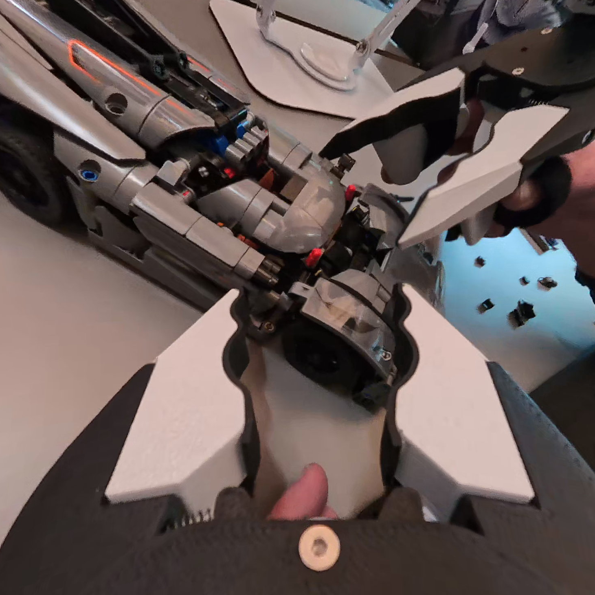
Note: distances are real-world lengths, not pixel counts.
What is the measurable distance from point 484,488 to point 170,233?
139 millimetres

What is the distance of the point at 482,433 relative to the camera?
0.066 metres

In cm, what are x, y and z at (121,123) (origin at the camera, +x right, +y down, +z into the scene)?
(-7.2, -7.1, 14.8)

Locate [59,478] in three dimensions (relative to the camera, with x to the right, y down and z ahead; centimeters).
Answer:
(-4.5, 3.5, 6.4)

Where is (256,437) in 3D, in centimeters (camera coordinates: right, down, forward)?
(-1.0, 3.5, 8.1)

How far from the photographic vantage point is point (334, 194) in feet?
0.570

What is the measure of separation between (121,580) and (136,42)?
20.1 cm

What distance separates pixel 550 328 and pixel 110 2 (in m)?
0.405

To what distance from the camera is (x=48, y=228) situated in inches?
7.00

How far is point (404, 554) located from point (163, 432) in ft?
0.172

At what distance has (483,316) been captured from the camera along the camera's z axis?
27.9 cm

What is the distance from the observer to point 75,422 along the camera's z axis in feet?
0.449

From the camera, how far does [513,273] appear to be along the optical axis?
34.1cm

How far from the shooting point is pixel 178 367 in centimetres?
9.0

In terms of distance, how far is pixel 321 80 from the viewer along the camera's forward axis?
1.223 ft

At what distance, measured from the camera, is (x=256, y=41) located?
0.367 m

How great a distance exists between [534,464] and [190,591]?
64 millimetres
